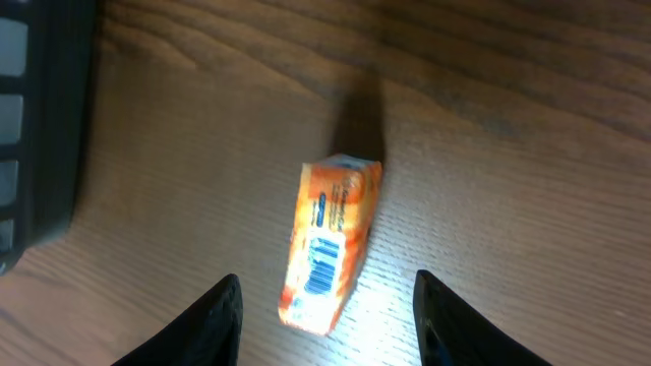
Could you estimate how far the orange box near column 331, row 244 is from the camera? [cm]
13.4
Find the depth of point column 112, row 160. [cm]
22.3
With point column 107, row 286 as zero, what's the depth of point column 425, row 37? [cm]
-8.3
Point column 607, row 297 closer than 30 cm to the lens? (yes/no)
yes
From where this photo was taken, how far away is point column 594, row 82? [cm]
14.6
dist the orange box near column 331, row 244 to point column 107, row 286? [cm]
20.4
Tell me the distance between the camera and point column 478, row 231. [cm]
16.9
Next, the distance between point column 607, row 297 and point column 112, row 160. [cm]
29.7
